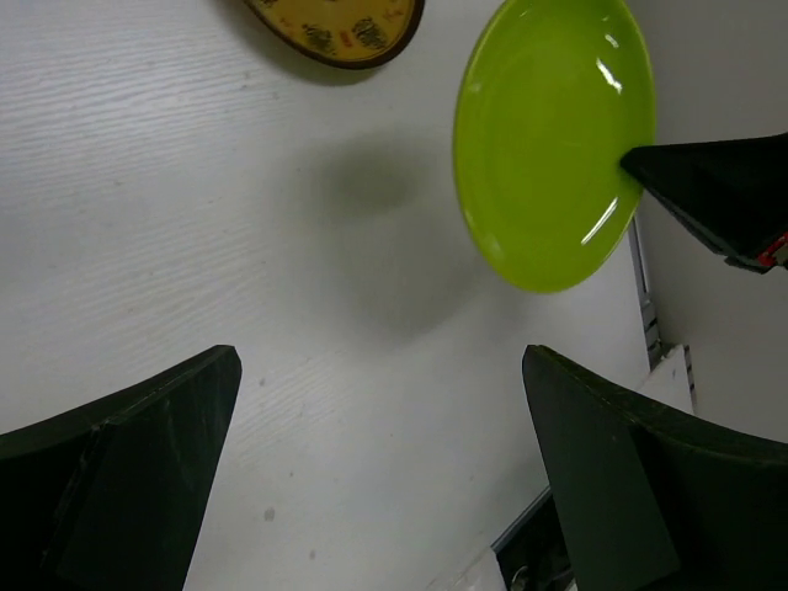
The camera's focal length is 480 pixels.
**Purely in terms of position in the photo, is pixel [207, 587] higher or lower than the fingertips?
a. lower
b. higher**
a. lower

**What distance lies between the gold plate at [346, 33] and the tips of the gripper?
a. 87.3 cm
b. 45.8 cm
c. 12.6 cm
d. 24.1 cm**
d. 24.1 cm

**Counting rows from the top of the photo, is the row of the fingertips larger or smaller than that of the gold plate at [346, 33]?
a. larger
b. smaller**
a. larger

